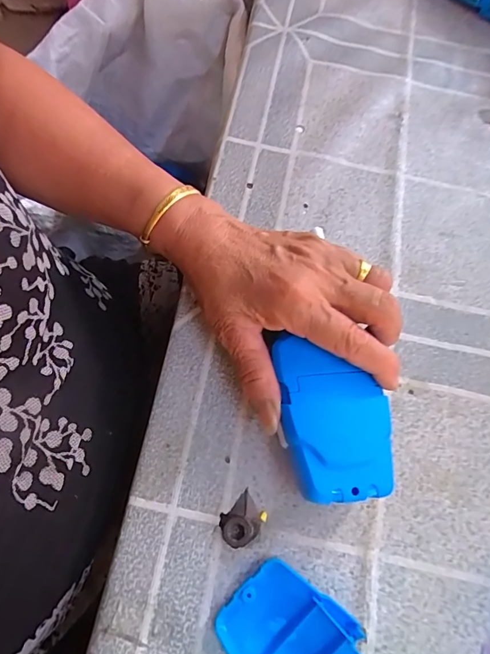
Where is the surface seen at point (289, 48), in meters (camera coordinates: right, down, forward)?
(0.037, -0.240, 0.350)

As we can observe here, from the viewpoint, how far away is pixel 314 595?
8.62 inches

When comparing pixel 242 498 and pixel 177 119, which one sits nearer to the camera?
pixel 242 498

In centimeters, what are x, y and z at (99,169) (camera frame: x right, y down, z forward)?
(-9.4, -10.1, 25.7)

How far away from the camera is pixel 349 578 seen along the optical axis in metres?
0.23

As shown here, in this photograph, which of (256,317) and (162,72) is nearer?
(256,317)

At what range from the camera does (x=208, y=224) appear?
247 millimetres

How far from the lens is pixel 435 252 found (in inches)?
11.82

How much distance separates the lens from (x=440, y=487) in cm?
25.2

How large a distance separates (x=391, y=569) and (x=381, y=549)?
11 millimetres

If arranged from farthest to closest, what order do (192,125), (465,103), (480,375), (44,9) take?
(44,9) → (192,125) → (465,103) → (480,375)

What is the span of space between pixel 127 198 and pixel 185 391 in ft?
0.41

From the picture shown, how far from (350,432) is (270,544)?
0.255 feet

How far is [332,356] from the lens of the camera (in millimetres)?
232

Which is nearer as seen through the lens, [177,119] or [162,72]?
[162,72]

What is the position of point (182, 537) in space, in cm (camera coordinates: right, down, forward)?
(-3.5, 11.6, 23.0)

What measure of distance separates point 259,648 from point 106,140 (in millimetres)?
310

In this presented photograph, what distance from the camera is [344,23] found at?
35.5cm

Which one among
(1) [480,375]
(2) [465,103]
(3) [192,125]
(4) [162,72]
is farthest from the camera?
(3) [192,125]

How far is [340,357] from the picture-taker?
229mm

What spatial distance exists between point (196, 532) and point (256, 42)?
1.245 ft

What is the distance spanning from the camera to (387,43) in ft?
1.16

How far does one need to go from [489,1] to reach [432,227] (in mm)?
213
